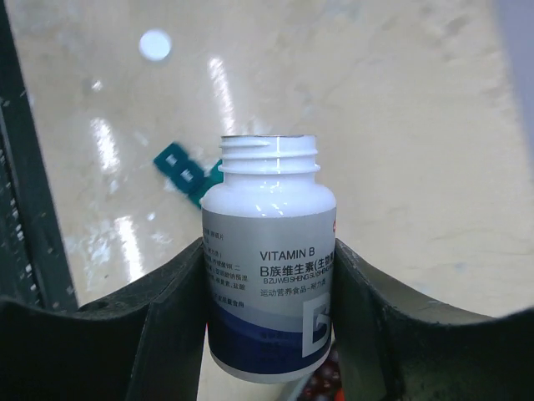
1. Can you tell whether the uncapped white vitamin bottle is broader than 2.4 centimetres?
Yes
2. What's the camera depth reading for the strip? I need it in cm.
40.6
3. How long is the uncapped white vitamin bottle in actual size? I need it in cm.
8.3
